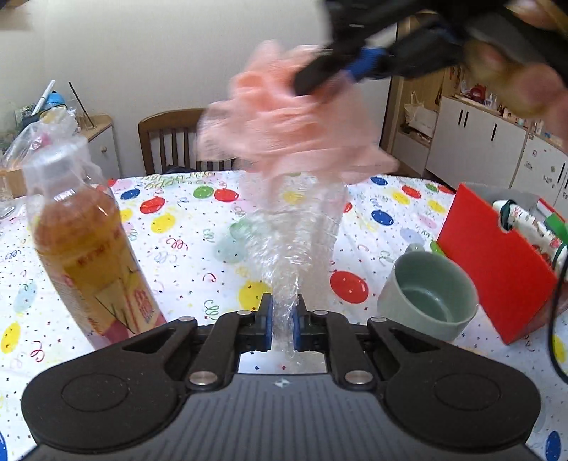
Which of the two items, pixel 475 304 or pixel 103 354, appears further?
pixel 475 304

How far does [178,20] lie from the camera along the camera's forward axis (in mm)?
718

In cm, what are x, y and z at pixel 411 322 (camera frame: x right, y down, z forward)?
(9.7, 6.4, 17.4)

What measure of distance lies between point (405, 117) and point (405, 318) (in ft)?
10.167

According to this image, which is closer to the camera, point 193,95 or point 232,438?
point 232,438

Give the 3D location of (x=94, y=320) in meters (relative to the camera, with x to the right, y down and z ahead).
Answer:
(-0.120, 0.054, 0.133)

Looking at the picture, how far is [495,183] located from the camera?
5.027 feet

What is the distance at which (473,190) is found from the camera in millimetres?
313

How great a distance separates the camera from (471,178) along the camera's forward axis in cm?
176.9

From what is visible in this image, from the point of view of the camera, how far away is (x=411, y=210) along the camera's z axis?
43.9 centimetres

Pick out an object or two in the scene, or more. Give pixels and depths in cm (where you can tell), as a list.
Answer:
- grey-green mug [430,301]: 23.8 cm
- pouf [291,131]
- balloon-print tablecloth [199,248]: 32.1 cm
- clear bubble wrap sheet [295,234]
- red box [497,262]: 24.0 cm

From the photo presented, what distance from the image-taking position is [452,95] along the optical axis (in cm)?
187.1

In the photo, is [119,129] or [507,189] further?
[119,129]

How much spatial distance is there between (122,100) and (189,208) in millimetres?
867

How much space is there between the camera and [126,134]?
3.103 ft

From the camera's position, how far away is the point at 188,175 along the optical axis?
0.488 meters

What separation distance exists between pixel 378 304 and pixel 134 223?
343 millimetres

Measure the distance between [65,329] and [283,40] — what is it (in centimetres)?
114.6
